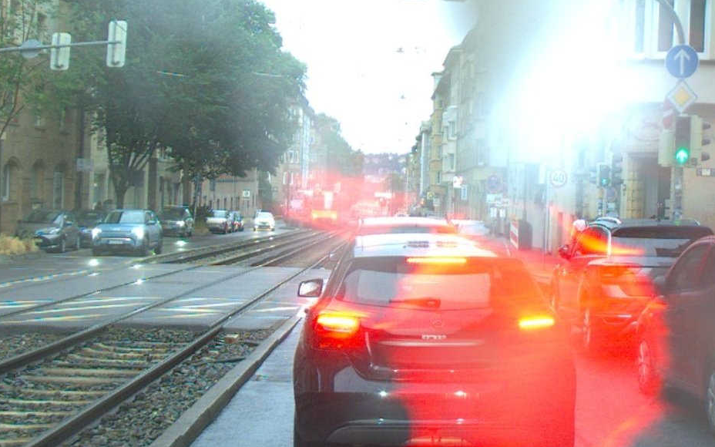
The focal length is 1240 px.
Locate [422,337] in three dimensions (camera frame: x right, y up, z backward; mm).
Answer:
(385, -641, -7358)

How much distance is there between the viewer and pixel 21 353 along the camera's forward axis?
1463cm

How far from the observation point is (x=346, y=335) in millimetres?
7434

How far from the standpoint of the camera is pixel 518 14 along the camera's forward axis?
60379 millimetres

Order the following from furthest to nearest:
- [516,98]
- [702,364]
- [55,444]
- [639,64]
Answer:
[516,98] → [639,64] → [702,364] → [55,444]

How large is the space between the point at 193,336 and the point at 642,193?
21148 mm

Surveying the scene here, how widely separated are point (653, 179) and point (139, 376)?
25075mm

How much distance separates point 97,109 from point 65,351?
4222 cm

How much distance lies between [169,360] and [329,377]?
287 inches

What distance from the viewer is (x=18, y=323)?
1641 centimetres

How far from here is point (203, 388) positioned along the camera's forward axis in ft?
36.6

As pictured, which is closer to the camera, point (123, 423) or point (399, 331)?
point (399, 331)

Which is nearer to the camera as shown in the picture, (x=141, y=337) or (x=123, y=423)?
(x=123, y=423)

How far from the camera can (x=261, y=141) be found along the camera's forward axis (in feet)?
256

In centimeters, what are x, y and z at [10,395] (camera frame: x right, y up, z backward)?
(-311, -147, -1136)

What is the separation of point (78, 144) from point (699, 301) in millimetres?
60666

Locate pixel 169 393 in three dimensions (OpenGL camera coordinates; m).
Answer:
(-1.70, -1.47, -11.44)

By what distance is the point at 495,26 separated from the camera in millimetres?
72475

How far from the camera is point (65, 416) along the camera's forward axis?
1048cm

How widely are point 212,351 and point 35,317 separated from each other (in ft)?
10.6

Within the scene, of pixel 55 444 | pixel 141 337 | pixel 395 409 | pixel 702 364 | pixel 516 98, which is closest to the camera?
pixel 395 409

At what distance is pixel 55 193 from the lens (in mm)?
61634

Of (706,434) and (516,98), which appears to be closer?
(706,434)
